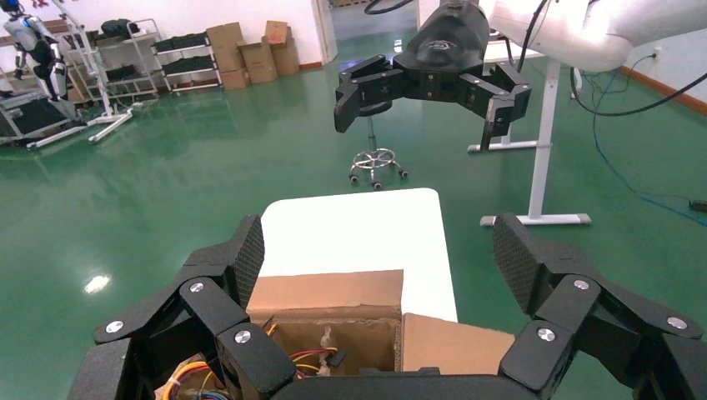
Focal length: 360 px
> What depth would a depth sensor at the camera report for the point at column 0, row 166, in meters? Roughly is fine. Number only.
3.7
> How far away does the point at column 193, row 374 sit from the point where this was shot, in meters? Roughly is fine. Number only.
0.4
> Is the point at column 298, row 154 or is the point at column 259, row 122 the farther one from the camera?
point at column 259, row 122
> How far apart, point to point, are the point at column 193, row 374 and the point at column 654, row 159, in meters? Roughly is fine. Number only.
2.8
